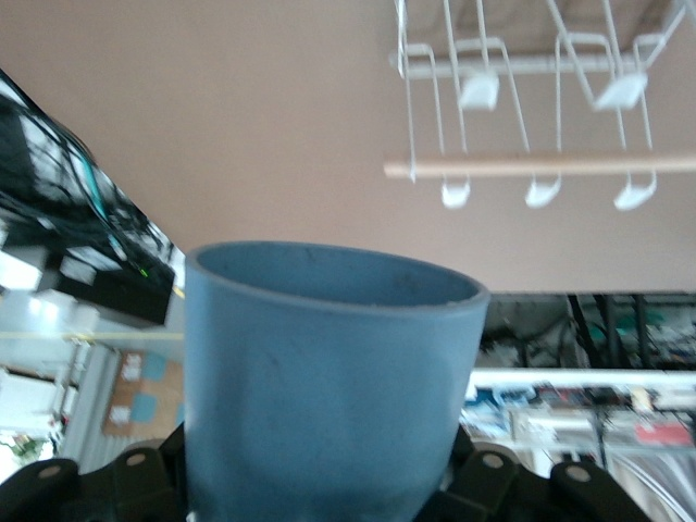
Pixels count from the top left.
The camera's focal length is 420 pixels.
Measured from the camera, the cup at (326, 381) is 8.0 centimetres away.
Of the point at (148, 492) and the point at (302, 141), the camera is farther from the point at (302, 141).
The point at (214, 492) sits 9.3 centimetres from the camera.
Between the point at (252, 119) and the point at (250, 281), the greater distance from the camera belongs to the point at (252, 119).
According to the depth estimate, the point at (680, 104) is 44.0 centimetres from the camera.
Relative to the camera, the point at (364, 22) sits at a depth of 36.7 centimetres.
